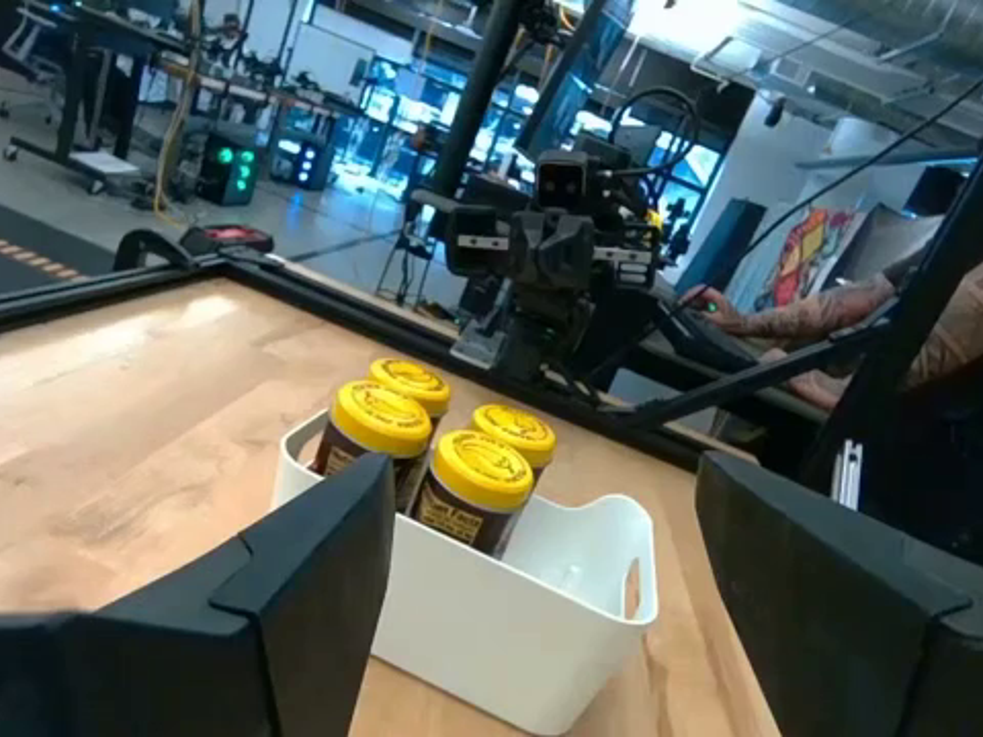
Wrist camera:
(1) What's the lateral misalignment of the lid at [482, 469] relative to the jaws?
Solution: The lateral shift required before the jaws line up with the lid at [482, 469] is 0.010 m left.
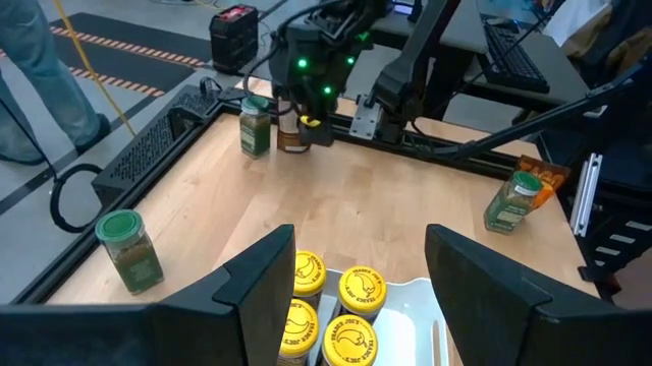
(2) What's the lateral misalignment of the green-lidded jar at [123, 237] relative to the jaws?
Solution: The lateral shift required before the jaws line up with the green-lidded jar at [123, 237] is 0.225 m left.
